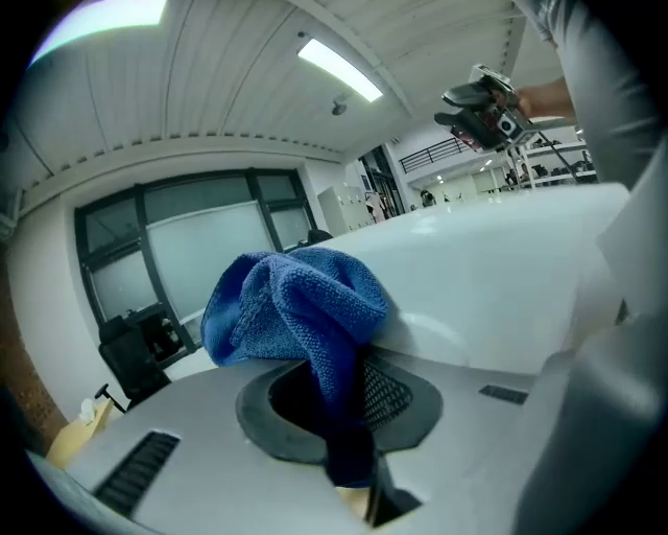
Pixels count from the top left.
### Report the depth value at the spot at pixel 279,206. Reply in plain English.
In camera coordinates, the spot at pixel 279,206 has a depth of 263 centimeters.

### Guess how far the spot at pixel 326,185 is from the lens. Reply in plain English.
The estimated depth of the spot at pixel 326,185 from the camera is 306 centimeters.

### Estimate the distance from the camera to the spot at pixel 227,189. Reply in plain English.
Seen from the camera, the spot at pixel 227,189 lies at a depth of 207 centimeters.

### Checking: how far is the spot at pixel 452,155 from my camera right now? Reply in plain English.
The range from the camera to the spot at pixel 452,155 is 556 centimeters.

